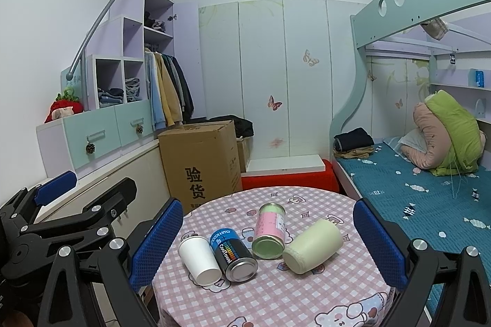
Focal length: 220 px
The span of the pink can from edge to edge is 62 millimeters.
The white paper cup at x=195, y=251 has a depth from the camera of 355 millimeters.
